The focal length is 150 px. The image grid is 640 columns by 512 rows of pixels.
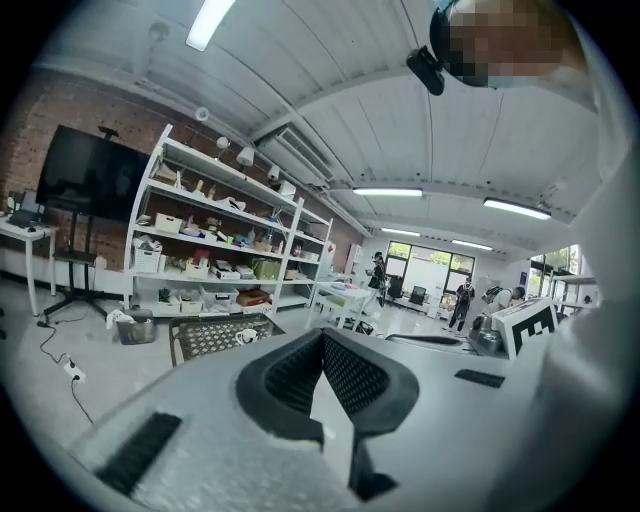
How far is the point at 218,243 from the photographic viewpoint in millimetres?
1524

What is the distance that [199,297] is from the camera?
1.554 meters

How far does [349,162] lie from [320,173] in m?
0.563

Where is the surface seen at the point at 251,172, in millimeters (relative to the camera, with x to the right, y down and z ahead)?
(-1144, -1371, 2208)

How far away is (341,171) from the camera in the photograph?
2.816m

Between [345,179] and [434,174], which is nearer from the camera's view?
[434,174]

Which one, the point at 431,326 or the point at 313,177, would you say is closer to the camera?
the point at 313,177

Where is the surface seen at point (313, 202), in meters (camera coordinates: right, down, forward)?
(-0.168, -1.285, 3.594)

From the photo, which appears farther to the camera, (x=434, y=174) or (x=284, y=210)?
(x=284, y=210)

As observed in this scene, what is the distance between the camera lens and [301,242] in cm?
343.3

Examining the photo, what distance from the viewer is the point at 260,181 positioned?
2375 mm

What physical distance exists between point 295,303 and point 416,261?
5013 mm

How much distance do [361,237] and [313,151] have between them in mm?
4649

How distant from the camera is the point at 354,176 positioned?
2.863 m

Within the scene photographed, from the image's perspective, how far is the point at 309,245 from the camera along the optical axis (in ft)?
11.482

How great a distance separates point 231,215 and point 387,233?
5.682 meters

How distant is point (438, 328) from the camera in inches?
135.03

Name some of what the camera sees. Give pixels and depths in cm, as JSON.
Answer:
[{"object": "table", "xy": [205, 337], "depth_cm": 58.9}, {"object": "mug", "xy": [247, 337], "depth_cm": 59.1}]
